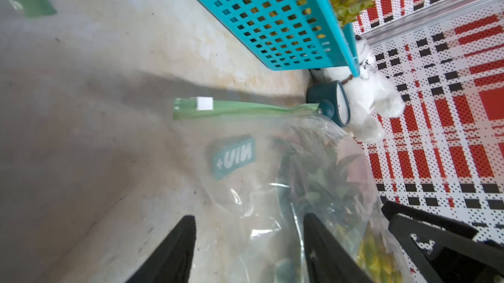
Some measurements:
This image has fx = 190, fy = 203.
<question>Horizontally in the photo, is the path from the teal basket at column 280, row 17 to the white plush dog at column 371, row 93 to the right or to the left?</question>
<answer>Right.</answer>
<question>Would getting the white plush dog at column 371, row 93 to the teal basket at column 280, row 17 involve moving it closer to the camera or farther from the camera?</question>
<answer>Closer.</answer>
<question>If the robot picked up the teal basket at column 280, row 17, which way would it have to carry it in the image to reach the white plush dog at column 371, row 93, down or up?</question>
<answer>Down.</answer>
